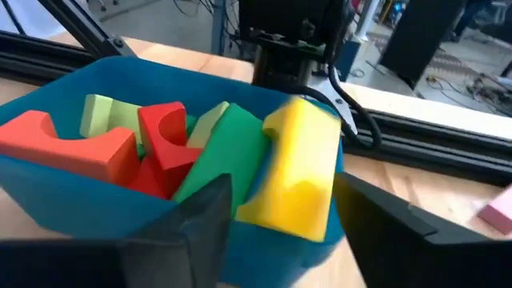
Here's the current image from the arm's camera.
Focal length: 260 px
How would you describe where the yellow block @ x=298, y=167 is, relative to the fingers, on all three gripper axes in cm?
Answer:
right: 0.6 / up: 1.1 / back: 0.5
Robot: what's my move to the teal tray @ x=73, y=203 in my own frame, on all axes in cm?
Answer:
left: 9.7 / down: 1.5 / forward: 0.9
